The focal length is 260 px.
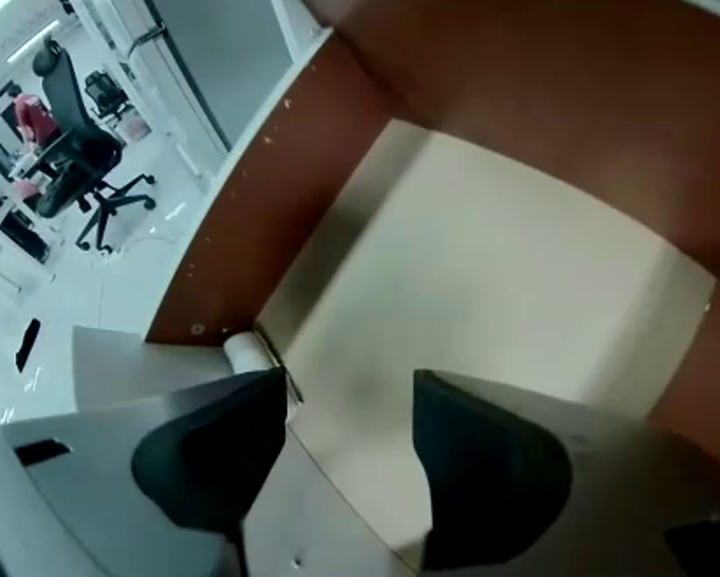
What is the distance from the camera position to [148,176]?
4.655ft

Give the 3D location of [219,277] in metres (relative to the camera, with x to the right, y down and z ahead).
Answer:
(-0.111, -0.005, 0.193)

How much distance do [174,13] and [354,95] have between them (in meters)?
0.428

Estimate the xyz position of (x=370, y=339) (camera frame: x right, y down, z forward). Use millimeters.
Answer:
(8, 37, 195)

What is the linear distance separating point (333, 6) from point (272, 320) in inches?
9.88

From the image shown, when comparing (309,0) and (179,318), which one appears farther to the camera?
(179,318)

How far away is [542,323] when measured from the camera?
0.144m

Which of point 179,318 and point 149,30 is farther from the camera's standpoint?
point 149,30

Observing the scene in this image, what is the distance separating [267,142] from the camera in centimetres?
14.9

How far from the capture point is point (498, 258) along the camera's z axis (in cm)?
15.8

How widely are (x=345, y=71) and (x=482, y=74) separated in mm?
100

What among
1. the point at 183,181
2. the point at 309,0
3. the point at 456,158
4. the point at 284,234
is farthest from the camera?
the point at 183,181

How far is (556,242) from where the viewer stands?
14.2 cm

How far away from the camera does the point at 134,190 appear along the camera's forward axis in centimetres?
142.5

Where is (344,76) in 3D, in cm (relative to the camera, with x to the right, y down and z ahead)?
(-1.0, -15.0, 14.9)

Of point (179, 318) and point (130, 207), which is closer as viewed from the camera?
point (179, 318)

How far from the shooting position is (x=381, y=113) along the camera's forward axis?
19.1 cm

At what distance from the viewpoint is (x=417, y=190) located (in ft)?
0.614

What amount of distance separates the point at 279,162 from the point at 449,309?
0.507ft

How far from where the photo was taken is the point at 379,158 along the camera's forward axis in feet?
0.672

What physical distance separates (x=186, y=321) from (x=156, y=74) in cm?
44.8

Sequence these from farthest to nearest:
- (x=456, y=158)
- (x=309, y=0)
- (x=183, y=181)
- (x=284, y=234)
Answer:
(x=183, y=181) > (x=284, y=234) > (x=456, y=158) > (x=309, y=0)

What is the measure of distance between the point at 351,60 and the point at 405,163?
0.296 ft
